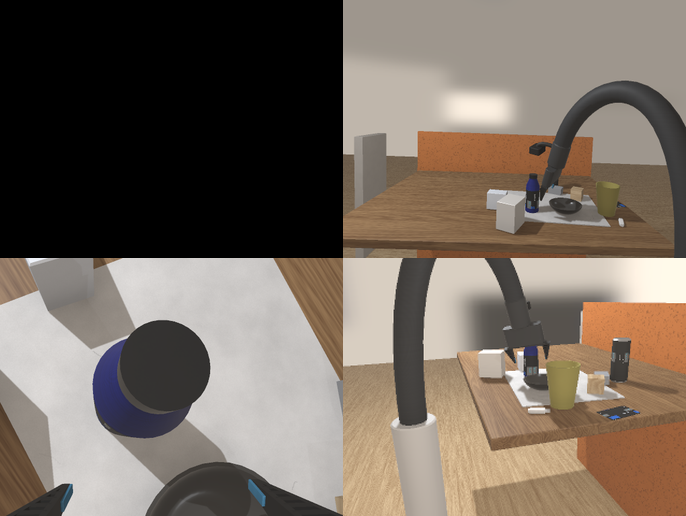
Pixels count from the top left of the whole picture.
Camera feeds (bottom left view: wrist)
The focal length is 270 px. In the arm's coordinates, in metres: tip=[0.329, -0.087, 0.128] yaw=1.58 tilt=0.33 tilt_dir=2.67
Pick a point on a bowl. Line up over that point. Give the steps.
Bowl: at (208, 502)
Going straight down, the gripper lands at: (141, 469)
Offset right in the image ≈ 0.053 m
Offset up in the image ≈ -0.028 m
Image right, in the arm's axes = (cos(yaw), sin(yaw)) = (cos(1.58), sin(1.58)) = (-0.009, 1.000)
Image up, in the arm's axes = (-sin(yaw), cos(yaw)) = (-1.000, -0.009)
Move = offset right × image right + offset up × image up = 0.053 × (-0.009, 1.000) + (-0.028) × (-1.000, -0.009) = (0.028, 0.053) m
Target = tip + move = (0.329, -0.087) + (0.028, 0.053) = (0.357, -0.034) m
Distance to move = √(0.028² + 0.053²) = 0.060 m
Already lined up (within 0.02 m)? 0.060 ≥ 0.02, so no
